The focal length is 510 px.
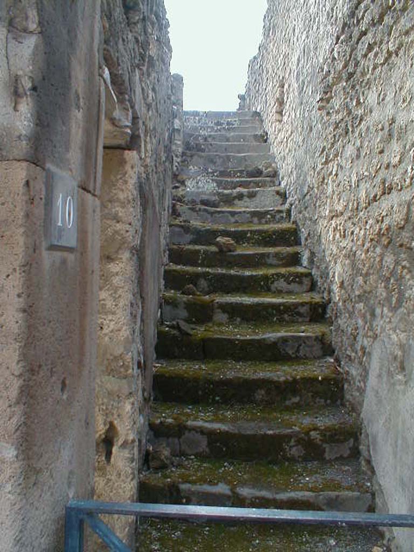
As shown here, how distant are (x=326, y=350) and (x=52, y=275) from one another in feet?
8.86

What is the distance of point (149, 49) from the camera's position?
2.93m

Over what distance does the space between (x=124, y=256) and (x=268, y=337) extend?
155 cm

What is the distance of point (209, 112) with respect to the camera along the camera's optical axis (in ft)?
31.9

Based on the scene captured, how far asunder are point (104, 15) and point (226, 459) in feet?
7.54

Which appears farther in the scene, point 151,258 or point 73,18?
point 151,258

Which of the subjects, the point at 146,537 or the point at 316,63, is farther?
the point at 316,63

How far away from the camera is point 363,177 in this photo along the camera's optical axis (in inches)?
112

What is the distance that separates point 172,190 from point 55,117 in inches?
169

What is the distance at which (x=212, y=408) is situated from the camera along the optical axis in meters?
3.18

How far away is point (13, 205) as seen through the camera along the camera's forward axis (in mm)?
1037

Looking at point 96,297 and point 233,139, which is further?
point 233,139

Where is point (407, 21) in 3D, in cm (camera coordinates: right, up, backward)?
(88, 112, -224)

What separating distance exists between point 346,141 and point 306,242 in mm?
1321

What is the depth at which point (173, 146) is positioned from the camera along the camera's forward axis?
19.0 feet

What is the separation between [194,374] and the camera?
3.25m

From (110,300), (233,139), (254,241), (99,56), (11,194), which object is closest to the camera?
(11,194)

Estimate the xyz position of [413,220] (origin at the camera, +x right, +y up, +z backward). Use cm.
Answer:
(85, 23, -211)

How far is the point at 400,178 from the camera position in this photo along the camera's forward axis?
7.50ft

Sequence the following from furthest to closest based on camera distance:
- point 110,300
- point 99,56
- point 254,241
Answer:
point 254,241, point 110,300, point 99,56

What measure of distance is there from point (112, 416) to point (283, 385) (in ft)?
4.11

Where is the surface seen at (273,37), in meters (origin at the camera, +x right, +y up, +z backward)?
(0.88, 3.15, -6.75)

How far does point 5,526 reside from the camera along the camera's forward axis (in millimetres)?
1025
